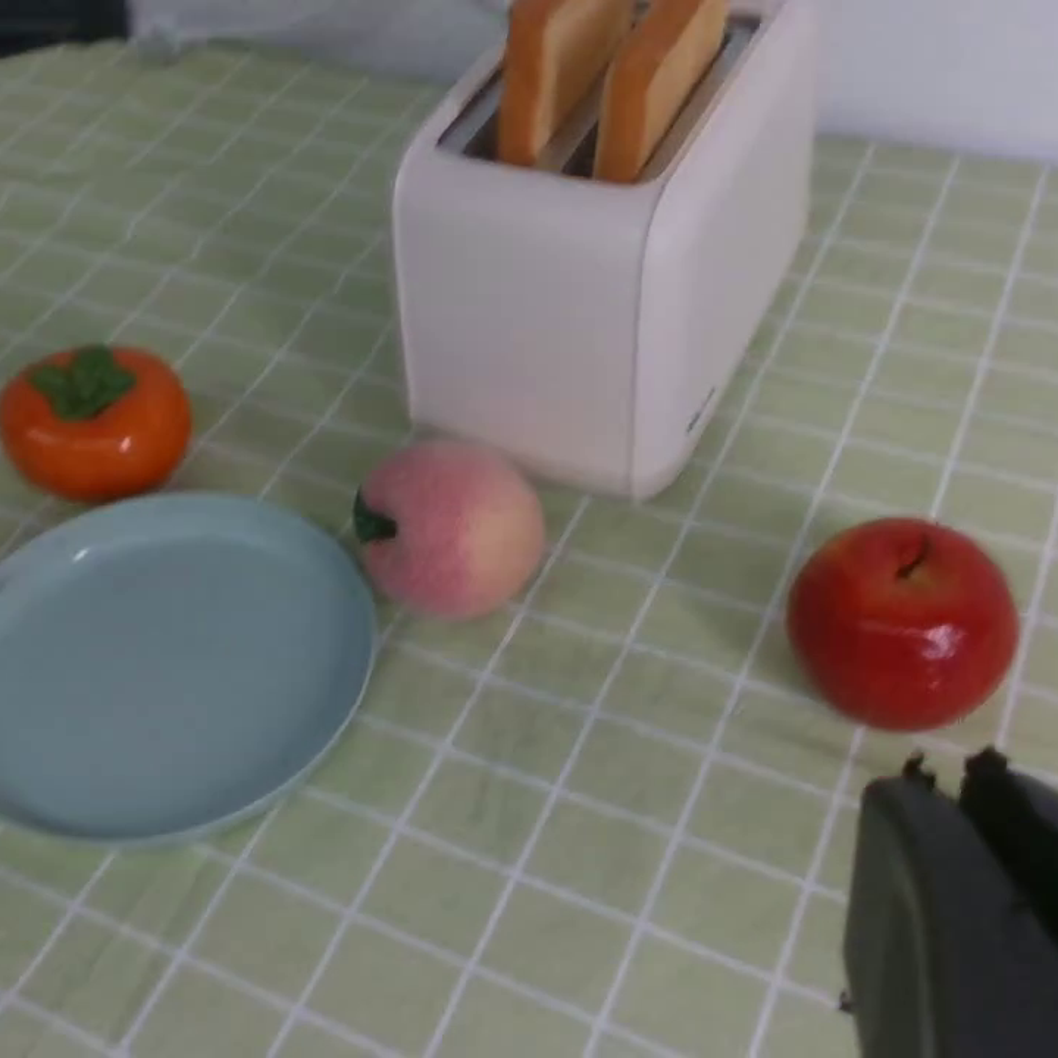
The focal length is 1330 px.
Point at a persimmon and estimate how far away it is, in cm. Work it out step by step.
Location: (91, 406)
Edges: (1, 441), (190, 406)
Size in the image = sqrt((190 - 1)**2 + (441 - 406)**2) = 192 px
Actual size ~ 8.7 cm
Distance = focal length * actual size / size in the image = 1330 * 8.7 / 192 = 60.3 cm
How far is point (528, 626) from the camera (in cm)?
56.9
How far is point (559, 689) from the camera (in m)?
0.544
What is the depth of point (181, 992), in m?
0.471
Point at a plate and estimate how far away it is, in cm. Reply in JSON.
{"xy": [156, 648], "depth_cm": 57.5}
